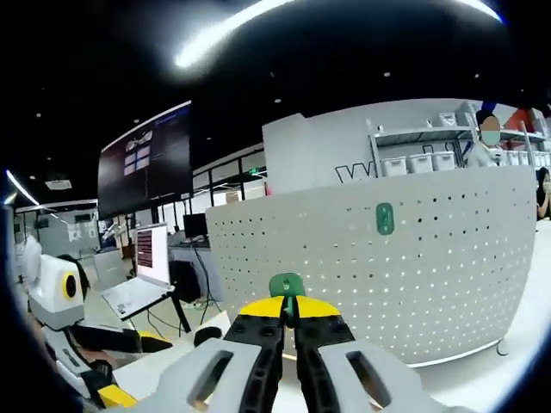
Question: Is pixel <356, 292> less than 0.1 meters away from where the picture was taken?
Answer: Nope.

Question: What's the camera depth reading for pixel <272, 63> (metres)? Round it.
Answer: 1.6 meters.

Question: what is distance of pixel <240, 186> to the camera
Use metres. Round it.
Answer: 4.1 meters.

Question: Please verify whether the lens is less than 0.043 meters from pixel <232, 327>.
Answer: Nope.

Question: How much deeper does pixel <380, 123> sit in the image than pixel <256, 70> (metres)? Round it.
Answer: 0.5 meters.

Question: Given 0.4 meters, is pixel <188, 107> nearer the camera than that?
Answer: Nope.

